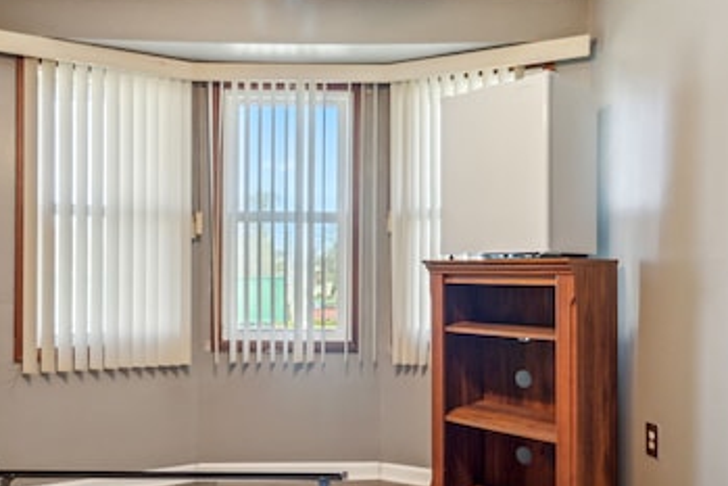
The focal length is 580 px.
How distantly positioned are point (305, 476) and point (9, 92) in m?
2.03

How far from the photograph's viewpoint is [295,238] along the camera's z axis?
276 cm

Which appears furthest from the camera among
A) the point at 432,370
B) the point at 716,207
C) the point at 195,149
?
the point at 195,149

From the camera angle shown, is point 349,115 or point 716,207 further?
point 349,115

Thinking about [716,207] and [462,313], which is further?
[462,313]

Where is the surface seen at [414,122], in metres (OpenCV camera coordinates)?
(0.22, -0.57, 2.84)

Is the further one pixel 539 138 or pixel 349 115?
pixel 349 115

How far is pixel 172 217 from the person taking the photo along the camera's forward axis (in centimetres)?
265

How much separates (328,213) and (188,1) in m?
1.13

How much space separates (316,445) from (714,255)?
5.99 feet

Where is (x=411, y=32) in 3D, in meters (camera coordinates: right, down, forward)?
(0.19, -0.93, 2.68)

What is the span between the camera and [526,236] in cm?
209

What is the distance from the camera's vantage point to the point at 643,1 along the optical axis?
91.5 inches

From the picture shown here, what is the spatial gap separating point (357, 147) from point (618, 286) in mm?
1298

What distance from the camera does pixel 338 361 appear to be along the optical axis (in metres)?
2.81

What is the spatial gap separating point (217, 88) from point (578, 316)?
1902 millimetres

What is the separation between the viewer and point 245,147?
2769mm

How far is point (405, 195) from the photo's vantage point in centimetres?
283

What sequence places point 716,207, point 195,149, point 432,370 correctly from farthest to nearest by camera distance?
point 195,149 > point 432,370 > point 716,207

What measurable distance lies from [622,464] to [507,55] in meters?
1.76

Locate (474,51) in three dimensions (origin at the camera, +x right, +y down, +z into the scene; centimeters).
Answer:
(48, -86, 276)

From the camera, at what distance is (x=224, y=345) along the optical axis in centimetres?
273

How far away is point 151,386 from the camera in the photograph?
259 centimetres
